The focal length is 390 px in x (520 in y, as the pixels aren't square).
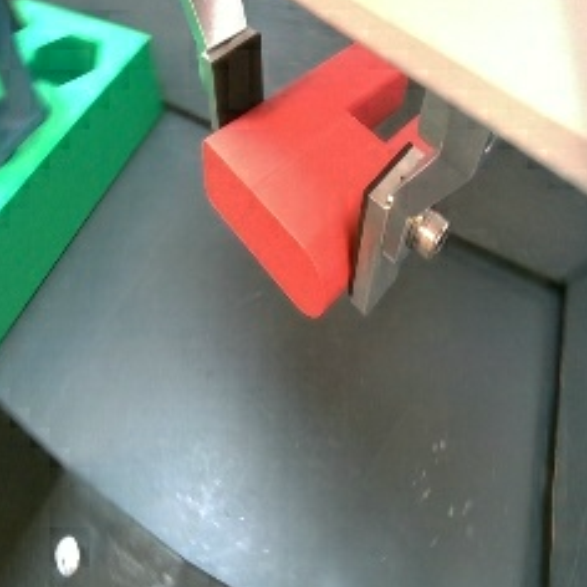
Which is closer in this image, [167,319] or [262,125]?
[262,125]

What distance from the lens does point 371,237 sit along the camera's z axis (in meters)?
0.12

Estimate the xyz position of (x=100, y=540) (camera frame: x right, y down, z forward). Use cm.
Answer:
(-8.8, 8.5, 17.4)

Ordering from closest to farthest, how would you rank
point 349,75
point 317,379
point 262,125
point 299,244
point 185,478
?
point 299,244 < point 262,125 < point 349,75 < point 185,478 < point 317,379

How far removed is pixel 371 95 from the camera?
6.67 inches

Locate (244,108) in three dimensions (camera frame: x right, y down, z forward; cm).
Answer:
(-2.0, -5.7, 15.6)

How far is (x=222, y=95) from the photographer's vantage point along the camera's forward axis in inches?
5.76

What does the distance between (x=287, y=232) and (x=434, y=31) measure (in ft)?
0.23

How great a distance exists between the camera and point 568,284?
0.808ft

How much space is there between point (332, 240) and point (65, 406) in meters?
0.17

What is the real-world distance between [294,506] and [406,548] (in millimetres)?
55

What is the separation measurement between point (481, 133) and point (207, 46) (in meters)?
0.09

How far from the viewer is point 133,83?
283 mm

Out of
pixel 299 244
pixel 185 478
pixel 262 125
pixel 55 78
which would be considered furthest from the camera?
pixel 55 78

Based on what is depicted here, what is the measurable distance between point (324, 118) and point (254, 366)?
0.378ft

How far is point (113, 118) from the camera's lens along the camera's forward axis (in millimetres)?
271

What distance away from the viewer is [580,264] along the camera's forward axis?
0.24 metres

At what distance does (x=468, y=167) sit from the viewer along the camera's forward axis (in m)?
0.10

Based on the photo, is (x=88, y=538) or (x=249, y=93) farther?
(x=88, y=538)

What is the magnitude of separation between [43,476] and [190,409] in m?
0.07

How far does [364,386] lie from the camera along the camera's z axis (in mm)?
221

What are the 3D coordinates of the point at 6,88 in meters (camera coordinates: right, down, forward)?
(-0.166, -0.089, 0.216)

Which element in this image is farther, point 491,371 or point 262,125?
point 491,371
